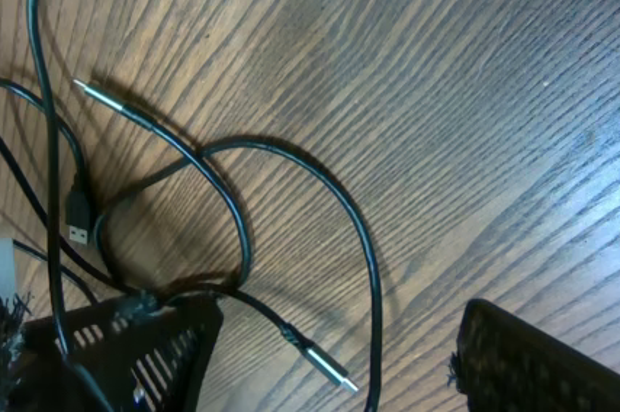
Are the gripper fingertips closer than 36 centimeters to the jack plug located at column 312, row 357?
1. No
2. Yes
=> 2
